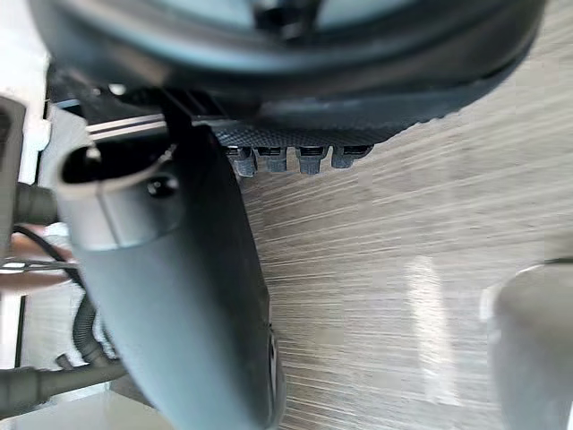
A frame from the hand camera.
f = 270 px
The spot at column 328, row 305: how much farther than the spot at column 476, row 172 (centimeters)? Reply in plain English.
In this image, the spot at column 328, row 305 is behind the spot at column 476, row 172 by roughly 15.9 centimeters.
Where along the depth axis is the spot at column 307, row 186, counting from the camera (centimeters)? Reply in plain English.
The camera's distance to the spot at column 307, row 186 comes out to 80.0 centimeters.
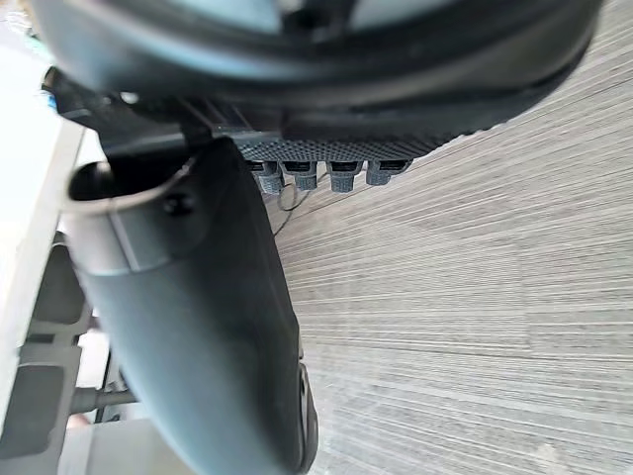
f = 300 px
The spot at column 497, row 326: how much farther than the spot at column 304, row 450 (centimeters)? Reply in plain English.
In this image, the spot at column 497, row 326 is behind the spot at column 304, row 450 by roughly 53.3 centimeters.
Where along the depth axis is the spot at column 444, row 390, counting from the camera (centimeters)? Reply in plain English.
The camera's distance to the spot at column 444, row 390 comes out to 66.1 centimeters.
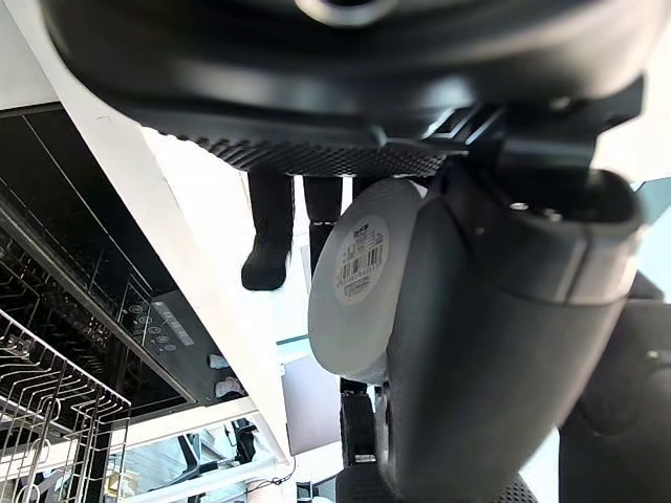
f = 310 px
The spot at column 212, row 394: how much farther than the spot at column 11, row 265 (centimeters)? Reply in plain English.
In this image, the spot at column 212, row 394 is behind the spot at column 11, row 265 by roughly 31.1 centimeters.
Where along the depth axis is the spot at column 250, row 168, counting from the camera (centimeters)? Reply in plain English.
The camera's distance to the spot at column 250, row 168 comes out to 9.9 centimeters.
